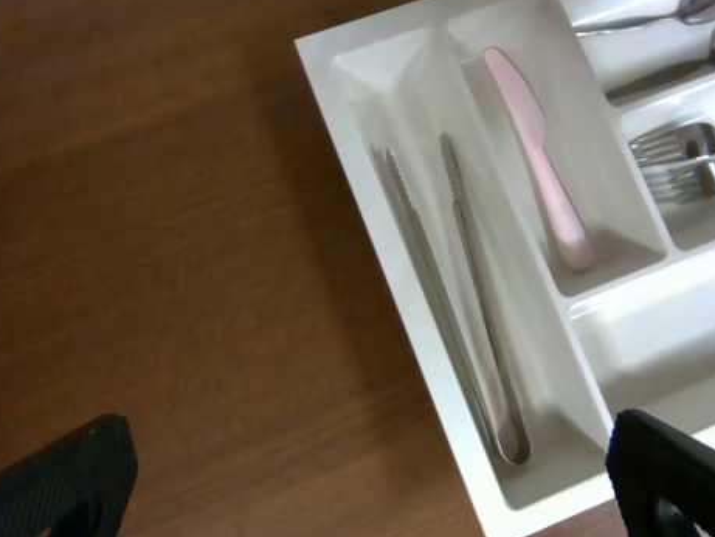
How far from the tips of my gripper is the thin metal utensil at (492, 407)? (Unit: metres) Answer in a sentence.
The gap is 0.265m.
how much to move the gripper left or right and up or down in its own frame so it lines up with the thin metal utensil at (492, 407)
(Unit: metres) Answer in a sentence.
The gripper should go 0.079m to the right and 0.166m down.
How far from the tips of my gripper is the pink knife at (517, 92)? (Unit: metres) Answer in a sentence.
The gap is 0.336m.
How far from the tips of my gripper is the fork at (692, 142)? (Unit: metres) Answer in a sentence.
The gap is 0.375m.
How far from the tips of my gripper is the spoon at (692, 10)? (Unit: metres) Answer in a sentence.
The gap is 0.446m.
